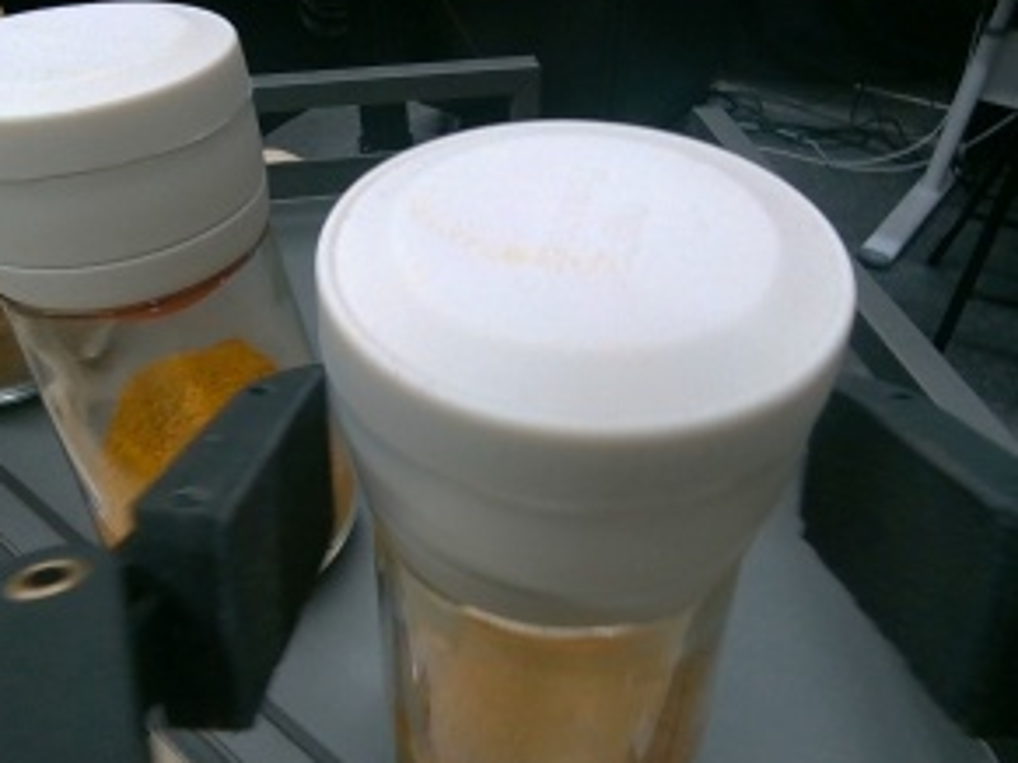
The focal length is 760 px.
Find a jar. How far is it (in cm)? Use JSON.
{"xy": [71, 113], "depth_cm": 9.9}
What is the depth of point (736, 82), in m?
2.007
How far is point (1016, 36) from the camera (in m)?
1.477
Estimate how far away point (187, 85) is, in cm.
10.6
